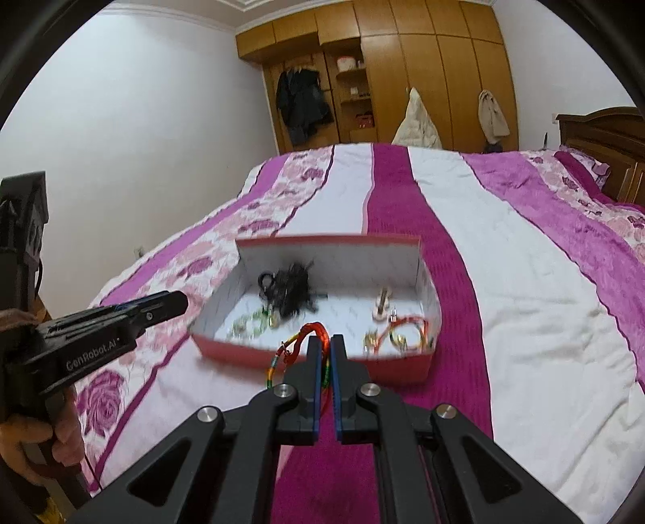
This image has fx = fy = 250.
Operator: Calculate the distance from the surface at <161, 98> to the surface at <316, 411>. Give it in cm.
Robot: 229.6
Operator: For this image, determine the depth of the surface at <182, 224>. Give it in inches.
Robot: 68.9
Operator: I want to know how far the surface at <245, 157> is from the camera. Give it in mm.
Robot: 2415
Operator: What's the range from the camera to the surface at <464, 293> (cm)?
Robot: 30.3
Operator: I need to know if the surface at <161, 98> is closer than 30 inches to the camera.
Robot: No.
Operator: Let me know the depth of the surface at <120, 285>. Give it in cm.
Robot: 51.0
